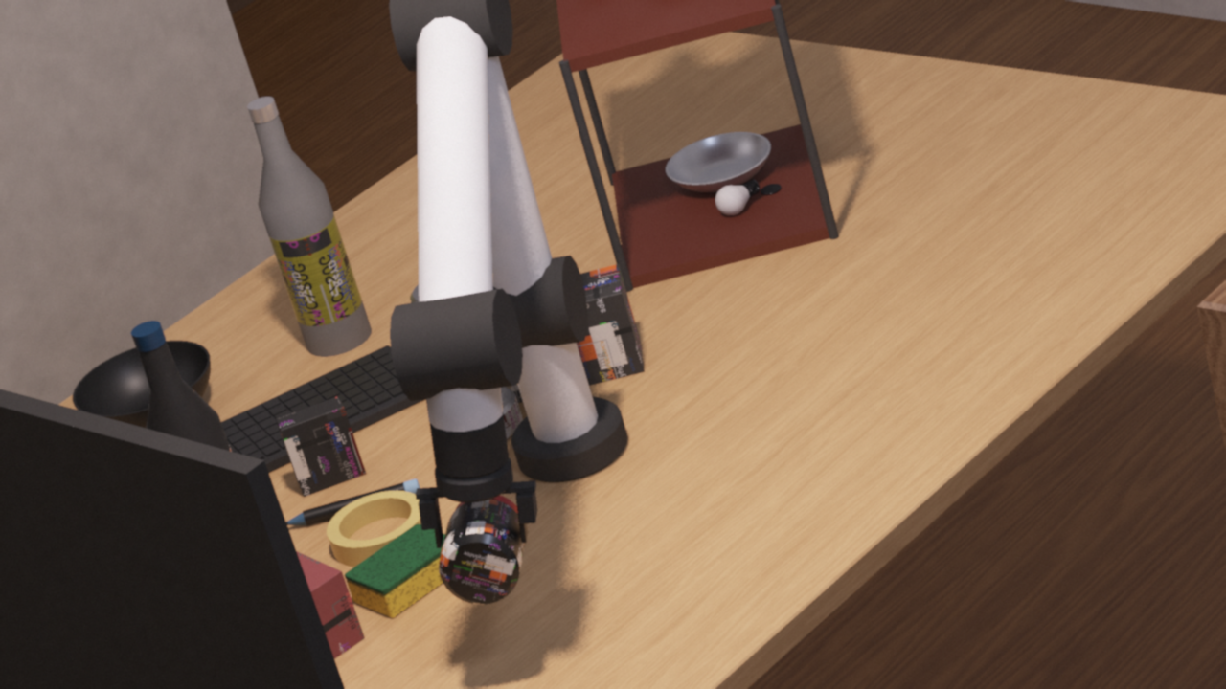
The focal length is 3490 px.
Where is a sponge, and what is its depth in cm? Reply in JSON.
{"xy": [397, 573], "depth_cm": 338.4}
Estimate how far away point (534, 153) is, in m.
4.23
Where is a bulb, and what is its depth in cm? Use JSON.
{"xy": [736, 197], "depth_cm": 389.5}
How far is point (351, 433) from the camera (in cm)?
361.8
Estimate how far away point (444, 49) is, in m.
3.30
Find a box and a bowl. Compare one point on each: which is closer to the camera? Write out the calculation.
Box: pixel (321, 446), depth ≈ 361.5 cm
Bowl: pixel (718, 161), depth ≈ 403.1 cm
Compare the depths: 361.5 < 403.1
Closer: box
